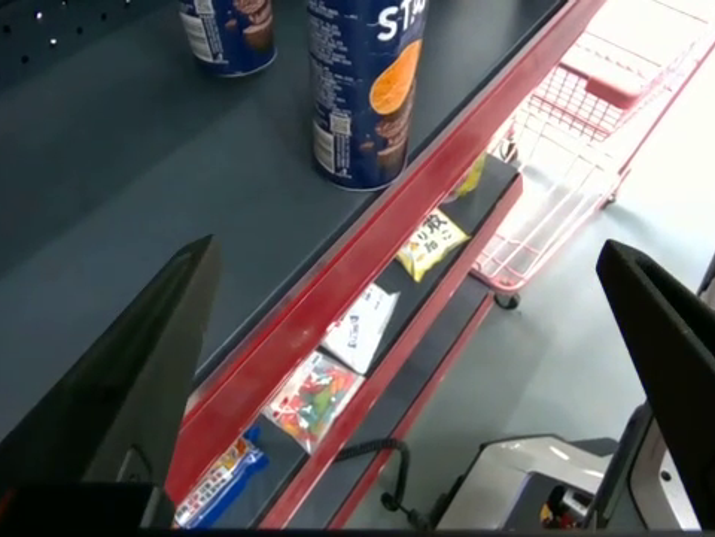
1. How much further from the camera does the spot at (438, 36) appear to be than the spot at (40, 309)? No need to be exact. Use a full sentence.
From the camera, the spot at (438, 36) is more distant than the spot at (40, 309) by 153 mm.
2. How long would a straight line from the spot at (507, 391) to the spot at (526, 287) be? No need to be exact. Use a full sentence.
Between the spot at (507, 391) and the spot at (526, 287), the distance is 315 mm.
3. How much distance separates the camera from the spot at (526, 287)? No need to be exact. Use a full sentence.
The spot at (526, 287) is at a depth of 1375 mm.
